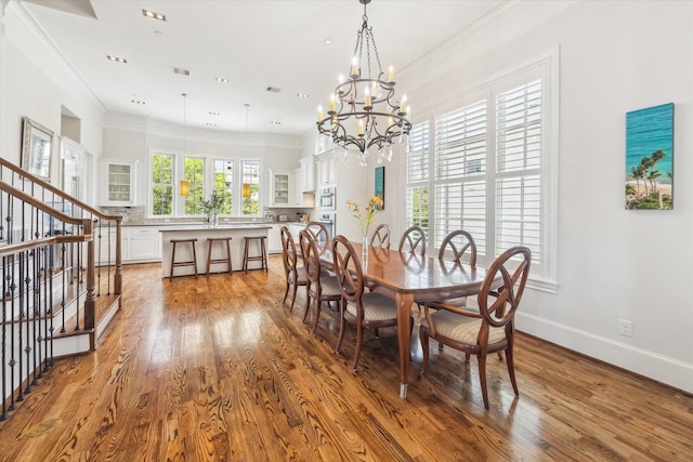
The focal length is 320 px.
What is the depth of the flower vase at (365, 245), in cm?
343.4
